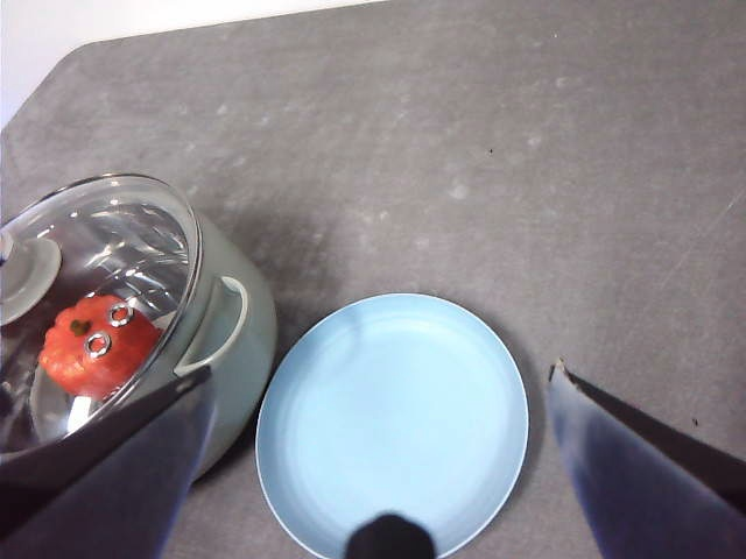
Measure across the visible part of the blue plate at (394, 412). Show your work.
Real span ≈ 19.8 cm
Edges: (258, 428), (527, 422)
Span in pixels = √((527 - 258)² + (428 - 422)²) = 269 px
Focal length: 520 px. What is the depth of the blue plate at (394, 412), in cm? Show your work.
Distance from the camera = focal length × real span / span in pixels = 520 × 19.8 / 269 = 38.3 cm
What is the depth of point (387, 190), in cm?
52.6
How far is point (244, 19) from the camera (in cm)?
80.7
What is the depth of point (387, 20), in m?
0.690
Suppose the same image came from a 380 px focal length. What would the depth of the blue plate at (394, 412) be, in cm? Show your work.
Distance from the camera = focal length × real span / span in pixels = 380 × 19.8 / 269 = 28.0 cm
